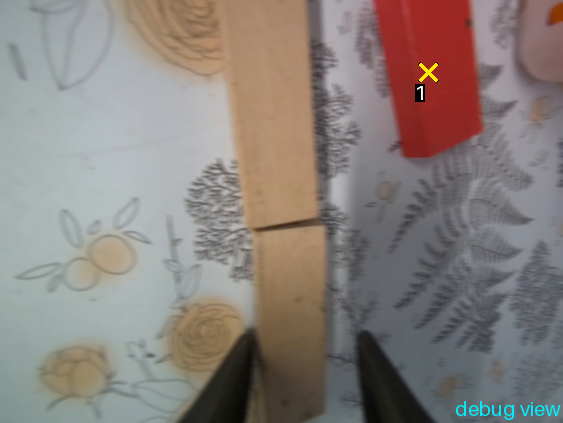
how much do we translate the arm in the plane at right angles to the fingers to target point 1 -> right: 1.8 inches, up: 3.5 inches
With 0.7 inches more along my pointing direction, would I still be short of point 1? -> yep
